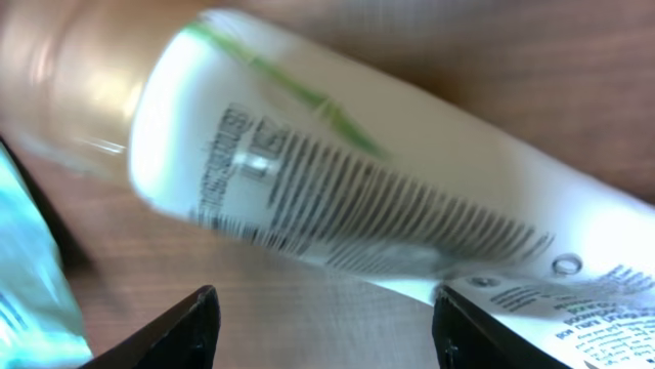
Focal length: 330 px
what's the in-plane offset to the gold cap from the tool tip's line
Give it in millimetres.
75 millimetres left and 67 millimetres up, roughly.
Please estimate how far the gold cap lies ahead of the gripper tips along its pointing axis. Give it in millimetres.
Estimated 38 millimetres.
